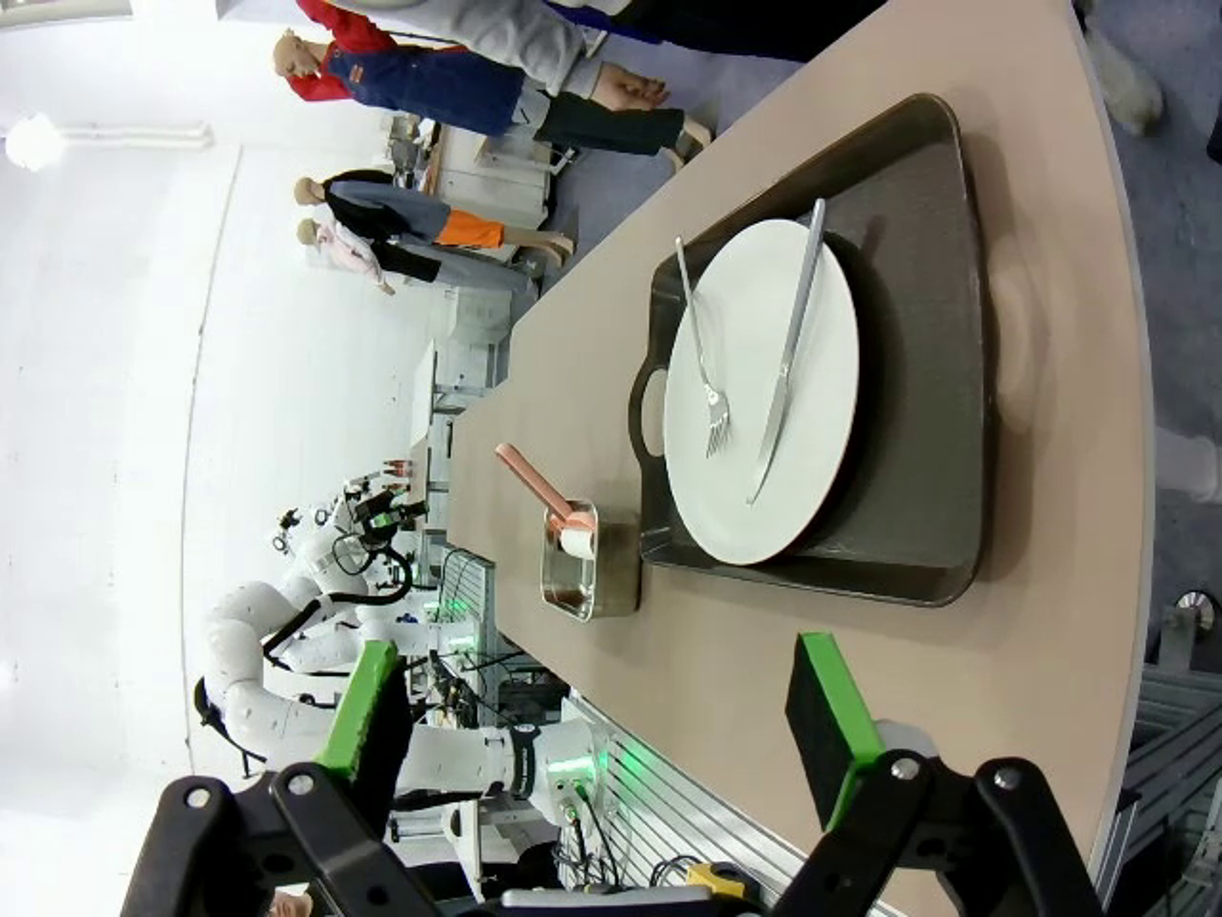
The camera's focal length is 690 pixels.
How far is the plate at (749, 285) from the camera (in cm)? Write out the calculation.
True size ≈ 25.7 cm
Opposite edges: (727, 562), (795, 221)
Size in pixels = √((795 − 727)² + (562 − 221)²) = 348 px
Distance = focal length × true size ÷ size in pixels = 690 × 25.7 ÷ 348 = 51.0 cm
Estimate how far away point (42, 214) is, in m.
4.134
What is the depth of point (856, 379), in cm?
39.6
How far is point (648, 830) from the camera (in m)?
0.947
